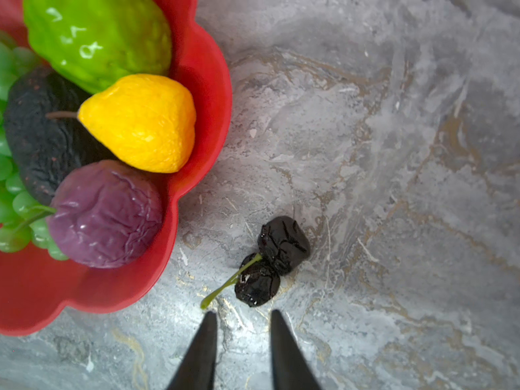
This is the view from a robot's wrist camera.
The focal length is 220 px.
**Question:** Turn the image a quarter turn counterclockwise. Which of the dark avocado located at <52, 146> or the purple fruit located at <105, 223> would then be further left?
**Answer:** The dark avocado.

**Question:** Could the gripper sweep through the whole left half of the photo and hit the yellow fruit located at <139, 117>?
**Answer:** Yes.

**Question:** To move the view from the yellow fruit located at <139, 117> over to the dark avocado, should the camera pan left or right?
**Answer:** Left.

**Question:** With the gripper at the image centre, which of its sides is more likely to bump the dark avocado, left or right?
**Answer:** Left.

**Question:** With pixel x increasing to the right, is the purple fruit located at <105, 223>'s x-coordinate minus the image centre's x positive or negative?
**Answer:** Negative.

